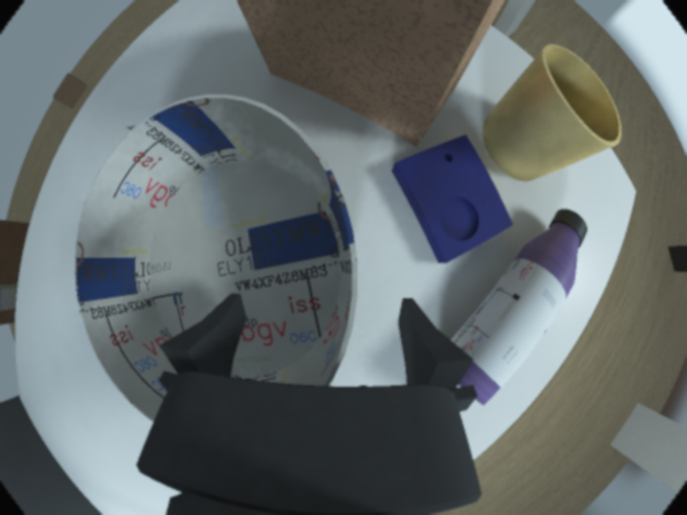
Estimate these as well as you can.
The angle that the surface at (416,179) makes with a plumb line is 90°.
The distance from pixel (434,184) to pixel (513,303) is 3.4 inches.
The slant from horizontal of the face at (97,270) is 88°.
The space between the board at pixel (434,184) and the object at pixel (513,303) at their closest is 0.6 inches.
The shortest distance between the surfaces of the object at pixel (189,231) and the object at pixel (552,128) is 4.7 inches.
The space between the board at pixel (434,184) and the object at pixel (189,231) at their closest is 1.8 inches.
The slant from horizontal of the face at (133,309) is 81°.
